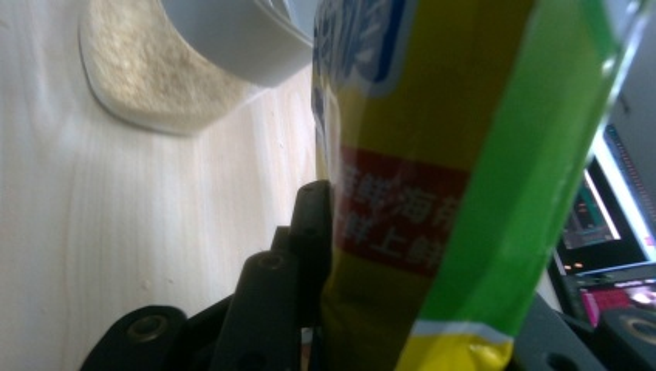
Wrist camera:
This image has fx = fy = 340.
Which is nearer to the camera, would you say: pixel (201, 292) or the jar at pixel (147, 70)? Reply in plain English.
The nearer to the camera, of pixel (201, 292) and the jar at pixel (147, 70), is the jar at pixel (147, 70).
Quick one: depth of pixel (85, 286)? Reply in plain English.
Pixel (85, 286) sits 13.9 cm from the camera.
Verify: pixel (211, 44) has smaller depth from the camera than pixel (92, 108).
yes
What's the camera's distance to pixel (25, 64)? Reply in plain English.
The z-distance from the camera to pixel (25, 64) is 14.7 cm.
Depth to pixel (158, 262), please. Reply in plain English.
The depth of pixel (158, 262) is 16.8 cm.
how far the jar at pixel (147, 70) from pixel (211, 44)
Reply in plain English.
The distance from the jar at pixel (147, 70) to pixel (211, 44) is 4.2 cm.
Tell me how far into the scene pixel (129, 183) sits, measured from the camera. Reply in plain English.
From the lens, pixel (129, 183) is about 16.8 cm away.
